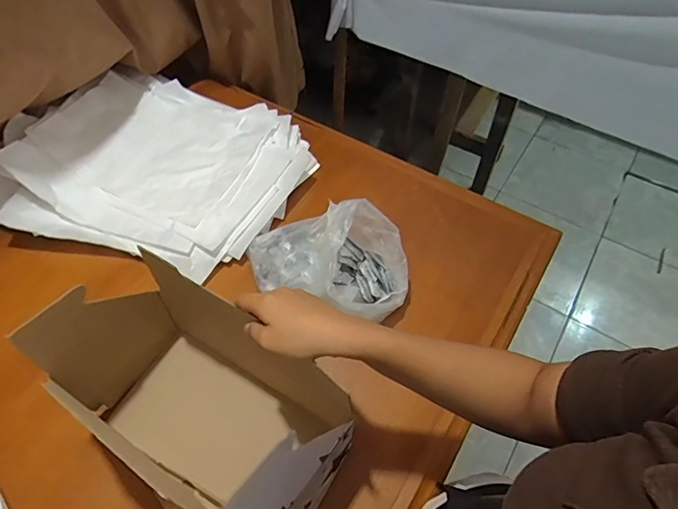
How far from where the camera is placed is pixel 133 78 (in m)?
0.872

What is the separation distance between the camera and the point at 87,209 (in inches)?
28.26

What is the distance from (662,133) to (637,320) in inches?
27.69

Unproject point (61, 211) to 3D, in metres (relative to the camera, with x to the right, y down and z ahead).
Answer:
(-0.432, -0.067, 0.708)

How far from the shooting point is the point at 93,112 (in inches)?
32.09

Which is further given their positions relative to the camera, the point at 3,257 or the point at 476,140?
the point at 476,140

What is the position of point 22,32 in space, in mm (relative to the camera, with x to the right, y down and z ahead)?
(-423, -296, 610)

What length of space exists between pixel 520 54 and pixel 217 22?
0.580m

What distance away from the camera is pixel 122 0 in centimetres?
74.7

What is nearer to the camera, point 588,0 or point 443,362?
point 443,362

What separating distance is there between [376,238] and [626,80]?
1.897ft

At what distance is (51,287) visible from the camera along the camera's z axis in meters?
0.666

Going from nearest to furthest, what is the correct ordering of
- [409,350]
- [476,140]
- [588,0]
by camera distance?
[409,350], [588,0], [476,140]

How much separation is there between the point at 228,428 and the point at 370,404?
180mm

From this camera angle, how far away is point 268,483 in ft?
1.560

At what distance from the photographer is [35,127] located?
75.3 centimetres

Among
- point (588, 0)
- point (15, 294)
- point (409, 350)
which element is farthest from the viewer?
point (588, 0)

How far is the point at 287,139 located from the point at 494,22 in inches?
17.83

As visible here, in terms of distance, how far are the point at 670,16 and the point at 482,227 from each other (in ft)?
1.479

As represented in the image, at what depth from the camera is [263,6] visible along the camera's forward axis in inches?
32.58

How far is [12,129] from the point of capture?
2.425ft

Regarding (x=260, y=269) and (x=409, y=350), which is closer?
(x=409, y=350)

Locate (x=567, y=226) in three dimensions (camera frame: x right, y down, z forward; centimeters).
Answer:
(81.9, -10.1, 164.4)
